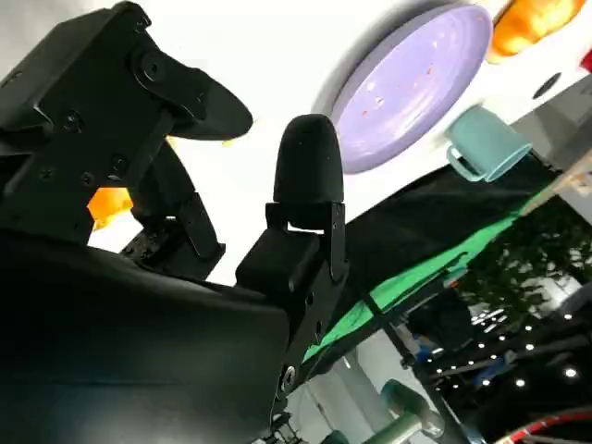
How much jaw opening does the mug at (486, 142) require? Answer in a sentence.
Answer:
The mug at (486, 142) is approximately 0.115 metres in width.
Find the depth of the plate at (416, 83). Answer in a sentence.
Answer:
The camera is separated from the plate at (416, 83) by 0.373 metres.
